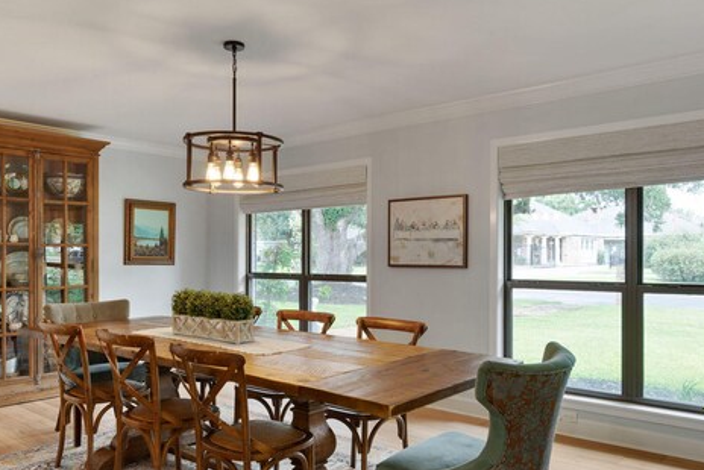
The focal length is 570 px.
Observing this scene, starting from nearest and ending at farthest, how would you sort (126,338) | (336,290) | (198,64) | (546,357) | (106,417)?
(546,357)
(126,338)
(198,64)
(106,417)
(336,290)

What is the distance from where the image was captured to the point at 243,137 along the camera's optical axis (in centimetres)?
277

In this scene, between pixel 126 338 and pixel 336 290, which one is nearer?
pixel 126 338

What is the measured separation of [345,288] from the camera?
17.1 feet

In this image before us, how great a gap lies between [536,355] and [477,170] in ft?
4.68

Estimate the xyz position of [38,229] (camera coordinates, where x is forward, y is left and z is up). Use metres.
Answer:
(4.75, 2.60, 0.04)

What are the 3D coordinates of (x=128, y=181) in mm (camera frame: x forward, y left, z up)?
(5621, 2189, 522)

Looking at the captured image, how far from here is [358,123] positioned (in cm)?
489

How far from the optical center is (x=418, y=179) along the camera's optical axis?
15.0 feet

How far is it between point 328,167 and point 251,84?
1466 millimetres

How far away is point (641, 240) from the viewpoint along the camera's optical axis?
3675mm

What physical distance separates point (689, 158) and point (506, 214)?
4.12 ft

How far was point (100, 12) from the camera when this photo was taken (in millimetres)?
2729

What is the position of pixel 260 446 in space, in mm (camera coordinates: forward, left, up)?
(2247, 368, -852)

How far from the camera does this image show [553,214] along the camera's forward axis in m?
4.08

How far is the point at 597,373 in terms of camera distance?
3.81m

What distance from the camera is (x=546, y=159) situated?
12.8 feet

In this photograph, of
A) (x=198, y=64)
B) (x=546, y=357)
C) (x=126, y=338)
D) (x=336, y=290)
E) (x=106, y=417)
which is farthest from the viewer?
(x=336, y=290)

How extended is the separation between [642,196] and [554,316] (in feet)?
3.27

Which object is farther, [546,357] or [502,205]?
[502,205]

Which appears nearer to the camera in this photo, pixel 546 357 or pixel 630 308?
pixel 546 357

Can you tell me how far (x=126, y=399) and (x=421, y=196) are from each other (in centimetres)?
264

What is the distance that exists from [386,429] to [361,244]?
5.67 ft
